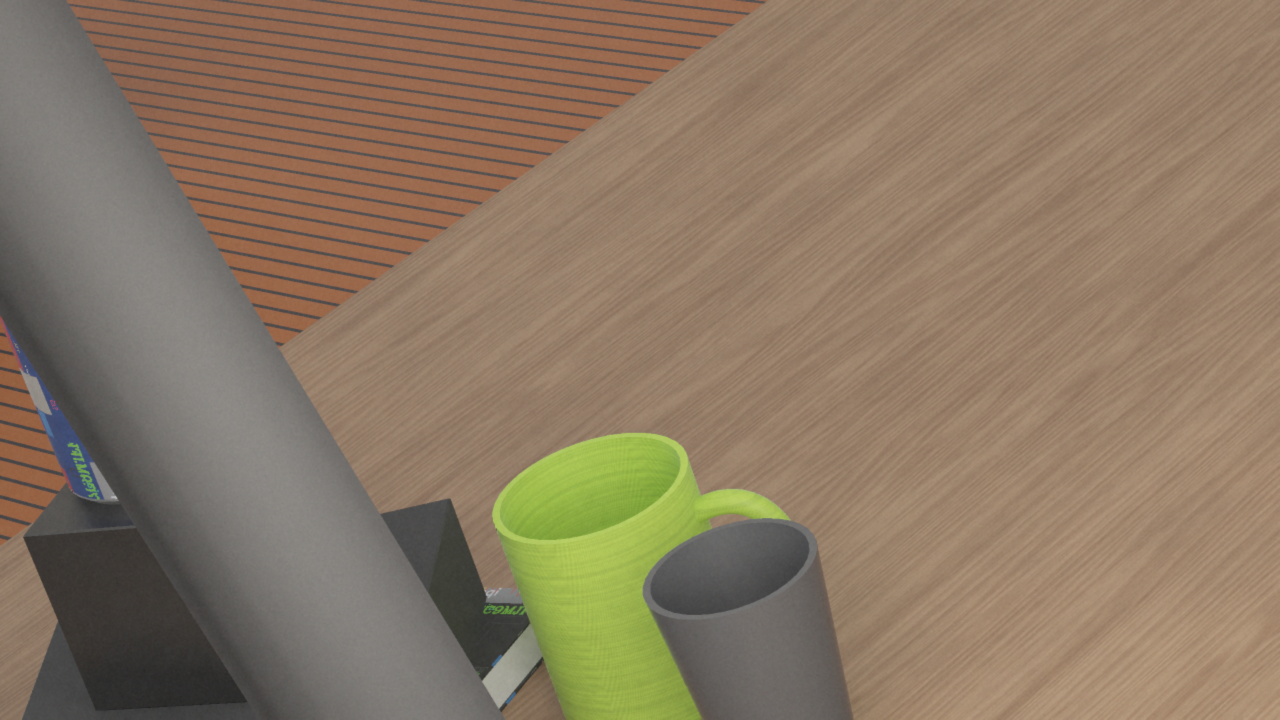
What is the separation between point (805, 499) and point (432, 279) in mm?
368

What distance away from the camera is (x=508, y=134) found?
396.2 cm

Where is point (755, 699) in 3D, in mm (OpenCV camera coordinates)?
(43, 126, 1716)

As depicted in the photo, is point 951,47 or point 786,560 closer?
point 786,560

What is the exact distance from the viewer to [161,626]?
1808 mm

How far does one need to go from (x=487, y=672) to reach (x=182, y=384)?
0.484 m

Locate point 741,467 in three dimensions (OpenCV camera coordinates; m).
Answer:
(0.044, 0.047, 2.014)

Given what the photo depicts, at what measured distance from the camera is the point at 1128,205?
2.124 m

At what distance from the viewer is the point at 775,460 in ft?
6.597

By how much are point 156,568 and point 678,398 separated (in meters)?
0.366

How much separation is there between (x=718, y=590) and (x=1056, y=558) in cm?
17.5

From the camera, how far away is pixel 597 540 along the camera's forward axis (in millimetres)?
1799

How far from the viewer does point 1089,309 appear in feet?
6.712

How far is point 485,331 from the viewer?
7.255 ft

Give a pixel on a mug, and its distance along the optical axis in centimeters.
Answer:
(601, 563), 180.3 centimeters

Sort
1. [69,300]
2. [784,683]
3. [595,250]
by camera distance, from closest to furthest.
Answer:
[69,300], [784,683], [595,250]

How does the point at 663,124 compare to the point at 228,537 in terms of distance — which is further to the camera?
the point at 663,124

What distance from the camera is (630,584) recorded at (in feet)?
5.934
